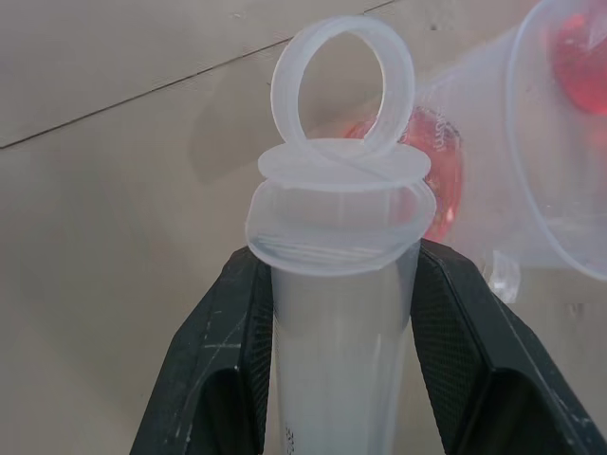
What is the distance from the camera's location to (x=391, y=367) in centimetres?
9.2

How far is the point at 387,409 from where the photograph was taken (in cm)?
10.2

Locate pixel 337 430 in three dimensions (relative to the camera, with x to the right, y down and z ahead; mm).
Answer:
(7, 52, 96)

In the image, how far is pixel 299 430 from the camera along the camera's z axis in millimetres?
98

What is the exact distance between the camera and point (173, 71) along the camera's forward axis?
0.135 metres

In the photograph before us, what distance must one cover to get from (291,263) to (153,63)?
0.100 metres

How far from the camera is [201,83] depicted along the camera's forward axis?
13.8cm

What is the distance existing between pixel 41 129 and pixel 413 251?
11.8cm

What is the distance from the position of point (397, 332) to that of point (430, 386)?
0.013 m

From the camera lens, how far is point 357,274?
77mm

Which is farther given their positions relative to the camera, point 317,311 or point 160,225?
point 160,225

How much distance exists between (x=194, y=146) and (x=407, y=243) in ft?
0.300

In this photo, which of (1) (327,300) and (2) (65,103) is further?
(2) (65,103)

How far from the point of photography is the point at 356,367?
88 millimetres

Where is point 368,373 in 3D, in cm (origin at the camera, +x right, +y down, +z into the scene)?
(1.4, 3.4, 8.9)

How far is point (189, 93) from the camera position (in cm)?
13.7

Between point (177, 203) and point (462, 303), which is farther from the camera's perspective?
point (177, 203)
